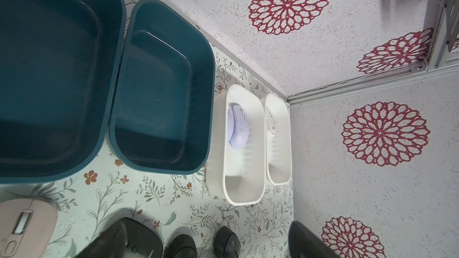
Q1. A tray lid slides in from the camera's right side. Which is hidden first: the black mice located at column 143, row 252 or the white mouse located at column 14, row 231?
A1. the black mice

Q2. Which side of the frame, right or left, would you cut away to lose the black mice while keeping the white mouse located at column 14, row 231?
A2. right

